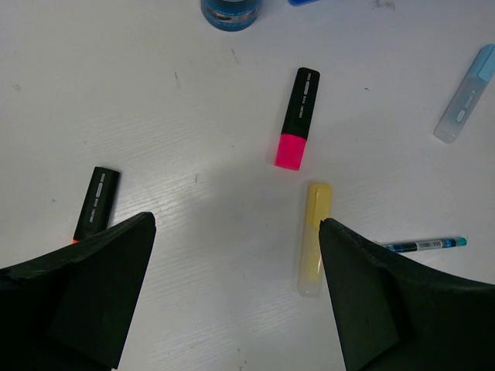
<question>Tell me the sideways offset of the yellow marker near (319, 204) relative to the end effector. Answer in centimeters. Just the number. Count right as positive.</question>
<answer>7.8</answer>
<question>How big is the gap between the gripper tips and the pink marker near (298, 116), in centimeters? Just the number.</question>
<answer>18.8</answer>
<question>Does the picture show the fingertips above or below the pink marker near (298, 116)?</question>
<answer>below</answer>
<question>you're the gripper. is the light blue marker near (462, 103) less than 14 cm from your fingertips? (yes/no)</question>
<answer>no</answer>
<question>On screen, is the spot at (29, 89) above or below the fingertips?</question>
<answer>above</answer>
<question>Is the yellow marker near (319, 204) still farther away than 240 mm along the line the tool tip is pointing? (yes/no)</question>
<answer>no</answer>
